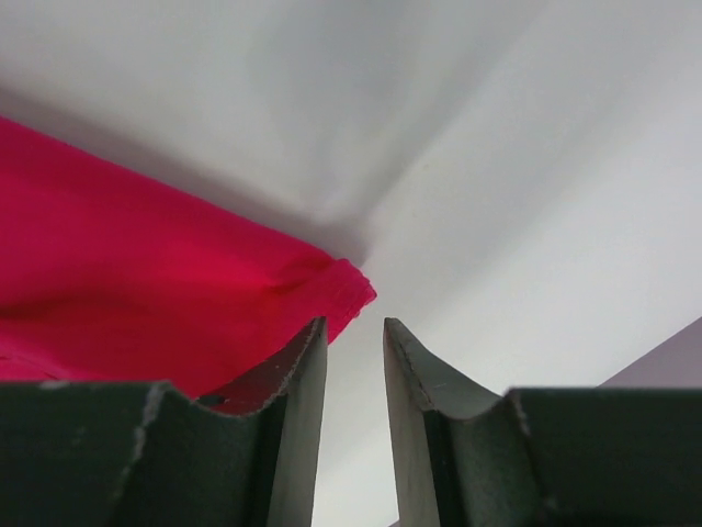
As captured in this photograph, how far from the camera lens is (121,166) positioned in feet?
0.502

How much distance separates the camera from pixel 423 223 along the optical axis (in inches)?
7.96

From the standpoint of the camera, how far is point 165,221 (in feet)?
0.512

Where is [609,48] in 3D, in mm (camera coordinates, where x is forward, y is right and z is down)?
(165, 98, -84)

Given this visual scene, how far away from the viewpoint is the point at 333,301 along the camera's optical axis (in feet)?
0.590

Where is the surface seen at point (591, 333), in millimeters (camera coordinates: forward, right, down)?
(292, 162, 46)

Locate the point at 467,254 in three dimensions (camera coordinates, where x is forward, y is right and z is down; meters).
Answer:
(0.221, 0.057, -0.006)

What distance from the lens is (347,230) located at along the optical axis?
0.643 ft

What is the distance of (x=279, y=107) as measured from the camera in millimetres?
155

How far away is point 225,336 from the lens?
0.601ft

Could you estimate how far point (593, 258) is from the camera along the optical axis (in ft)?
0.794

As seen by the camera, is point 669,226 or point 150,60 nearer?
point 150,60

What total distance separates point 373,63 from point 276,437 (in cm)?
13.1

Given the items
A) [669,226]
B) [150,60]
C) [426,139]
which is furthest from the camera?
[669,226]

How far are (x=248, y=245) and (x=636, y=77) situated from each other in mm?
174

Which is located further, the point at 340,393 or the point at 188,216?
the point at 340,393

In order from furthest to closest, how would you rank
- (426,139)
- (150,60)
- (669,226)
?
(669,226)
(426,139)
(150,60)

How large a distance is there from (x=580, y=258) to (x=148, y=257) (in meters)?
0.219

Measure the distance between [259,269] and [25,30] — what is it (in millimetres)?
105

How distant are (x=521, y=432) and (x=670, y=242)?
272mm

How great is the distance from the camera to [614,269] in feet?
0.828

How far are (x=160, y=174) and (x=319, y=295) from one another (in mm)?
78
